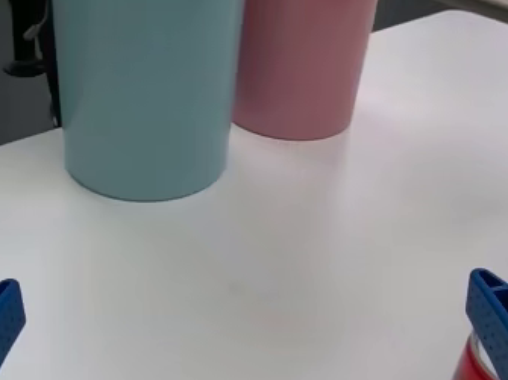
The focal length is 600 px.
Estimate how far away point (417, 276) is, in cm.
45.1
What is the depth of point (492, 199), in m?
0.555
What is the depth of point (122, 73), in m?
0.440
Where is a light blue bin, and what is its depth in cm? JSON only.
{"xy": [147, 18], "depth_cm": 41.8}
